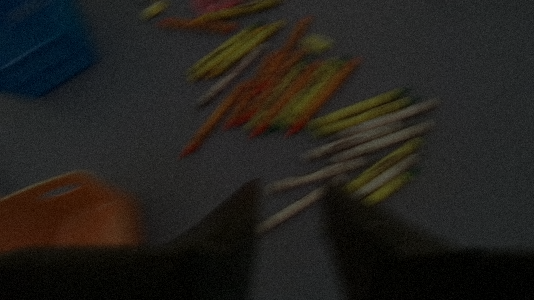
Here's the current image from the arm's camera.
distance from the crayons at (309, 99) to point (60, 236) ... 10.3 inches
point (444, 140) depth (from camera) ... 8.6 inches
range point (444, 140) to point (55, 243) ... 13.8 inches
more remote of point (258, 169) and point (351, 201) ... point (258, 169)
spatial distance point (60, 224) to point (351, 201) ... 11.0 inches
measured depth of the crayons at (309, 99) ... 9.6 inches
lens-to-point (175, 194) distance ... 9.8 inches
